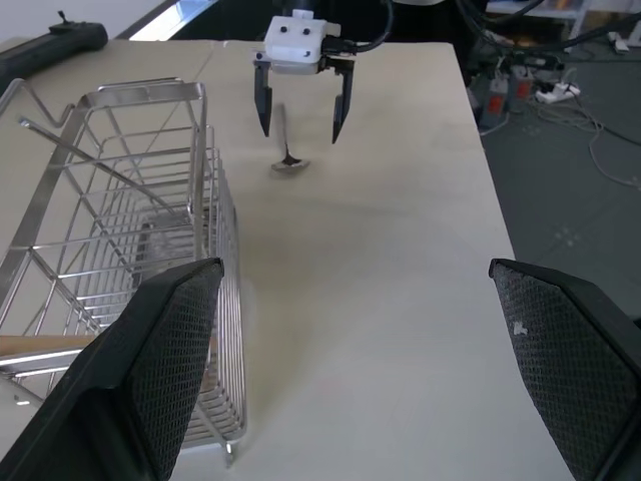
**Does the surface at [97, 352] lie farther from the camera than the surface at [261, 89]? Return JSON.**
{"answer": false}

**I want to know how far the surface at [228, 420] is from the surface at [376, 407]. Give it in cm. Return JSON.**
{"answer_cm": 9.5}

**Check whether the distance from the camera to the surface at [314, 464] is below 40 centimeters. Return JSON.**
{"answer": true}

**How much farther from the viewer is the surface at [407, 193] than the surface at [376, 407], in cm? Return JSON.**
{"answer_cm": 14.0}

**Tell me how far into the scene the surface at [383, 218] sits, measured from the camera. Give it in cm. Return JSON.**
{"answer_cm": 37.3}

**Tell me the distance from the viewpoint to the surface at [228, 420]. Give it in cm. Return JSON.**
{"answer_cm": 21.8}

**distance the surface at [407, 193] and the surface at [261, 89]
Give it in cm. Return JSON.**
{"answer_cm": 17.3}

